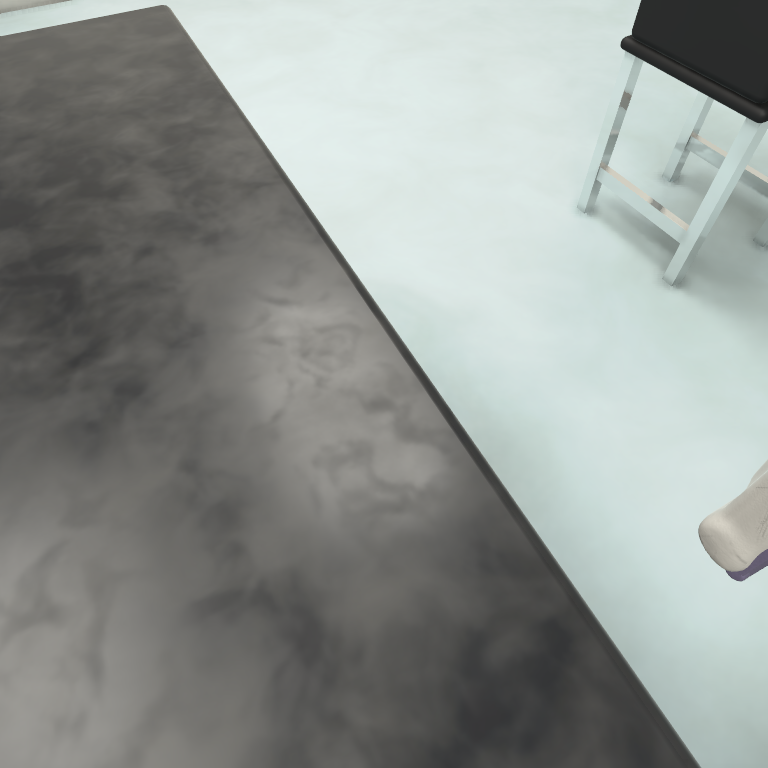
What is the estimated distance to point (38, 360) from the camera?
1.092 ft

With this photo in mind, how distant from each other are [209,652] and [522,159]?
1.998 metres

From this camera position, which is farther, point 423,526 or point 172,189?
point 172,189

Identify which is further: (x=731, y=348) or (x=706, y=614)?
(x=731, y=348)

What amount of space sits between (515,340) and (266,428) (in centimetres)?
119.4

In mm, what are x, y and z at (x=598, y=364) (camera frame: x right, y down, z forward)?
(542, -49, 1360)

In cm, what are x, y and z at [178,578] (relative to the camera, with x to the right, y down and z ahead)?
(-9.6, 9.1, 25.2)

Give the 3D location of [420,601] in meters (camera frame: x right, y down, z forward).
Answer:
(0.017, 0.098, 0.243)

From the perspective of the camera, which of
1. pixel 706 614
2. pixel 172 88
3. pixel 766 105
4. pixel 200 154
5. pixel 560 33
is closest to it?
pixel 200 154

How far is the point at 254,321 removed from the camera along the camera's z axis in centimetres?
34.9

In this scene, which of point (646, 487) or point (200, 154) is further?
point (646, 487)

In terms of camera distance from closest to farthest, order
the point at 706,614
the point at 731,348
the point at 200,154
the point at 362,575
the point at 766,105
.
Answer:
the point at 362,575 → the point at 200,154 → the point at 706,614 → the point at 766,105 → the point at 731,348

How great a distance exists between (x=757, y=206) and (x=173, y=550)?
2.066 metres

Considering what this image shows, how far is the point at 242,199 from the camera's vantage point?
0.428 m

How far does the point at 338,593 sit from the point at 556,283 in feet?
4.726

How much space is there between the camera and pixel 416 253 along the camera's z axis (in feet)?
5.335

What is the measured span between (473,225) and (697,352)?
742mm

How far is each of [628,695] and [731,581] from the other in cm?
102.9

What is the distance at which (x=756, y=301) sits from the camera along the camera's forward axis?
4.851 feet

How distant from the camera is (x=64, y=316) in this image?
0.355 metres

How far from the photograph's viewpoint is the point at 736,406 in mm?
1276

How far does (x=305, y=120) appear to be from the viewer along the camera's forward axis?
210.9cm

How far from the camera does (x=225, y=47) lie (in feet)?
8.278
